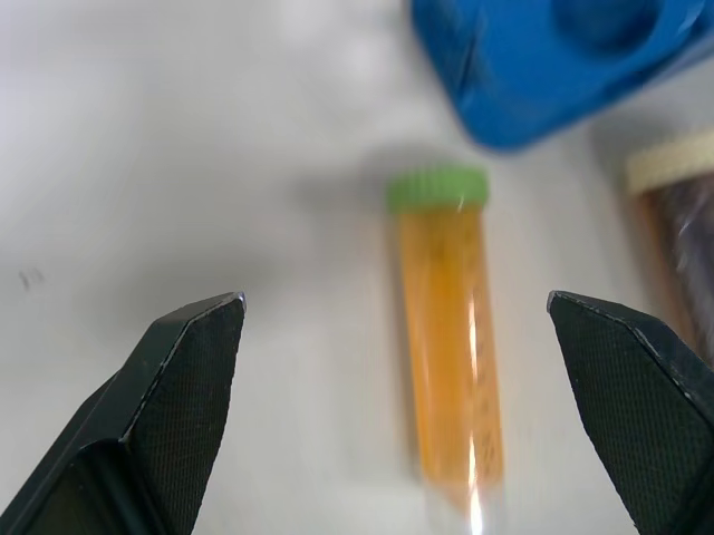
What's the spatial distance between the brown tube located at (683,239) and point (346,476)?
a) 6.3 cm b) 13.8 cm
b) 13.8 cm
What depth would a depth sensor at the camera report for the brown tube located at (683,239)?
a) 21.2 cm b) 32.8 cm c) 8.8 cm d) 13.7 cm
d) 13.7 cm
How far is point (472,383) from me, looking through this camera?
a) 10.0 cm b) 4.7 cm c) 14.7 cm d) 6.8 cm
c) 14.7 cm
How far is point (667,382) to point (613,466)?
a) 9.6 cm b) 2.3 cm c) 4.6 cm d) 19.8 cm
b) 2.3 cm
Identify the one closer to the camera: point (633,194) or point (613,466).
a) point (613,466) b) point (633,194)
a) point (613,466)
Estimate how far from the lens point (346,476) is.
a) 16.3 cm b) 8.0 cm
a) 16.3 cm
